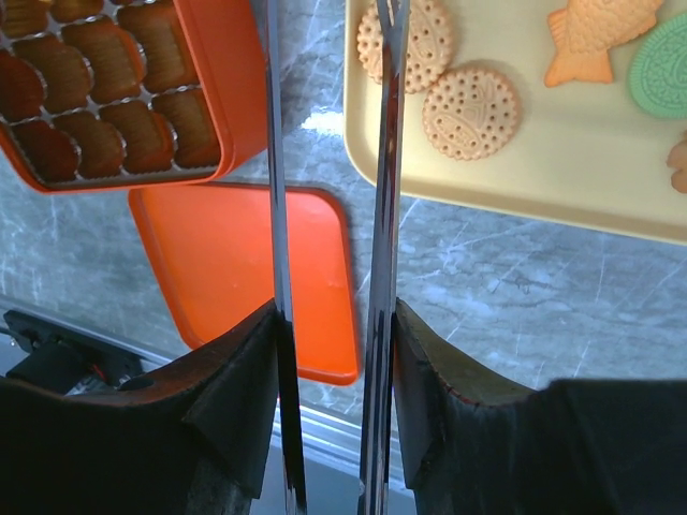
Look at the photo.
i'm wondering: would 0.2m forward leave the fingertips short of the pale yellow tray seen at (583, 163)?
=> No.
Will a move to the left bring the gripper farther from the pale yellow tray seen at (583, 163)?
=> Yes.
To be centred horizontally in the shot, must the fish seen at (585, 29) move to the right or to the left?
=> Left.
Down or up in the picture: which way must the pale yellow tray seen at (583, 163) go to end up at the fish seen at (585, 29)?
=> Up.
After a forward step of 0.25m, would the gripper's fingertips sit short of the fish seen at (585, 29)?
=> No.
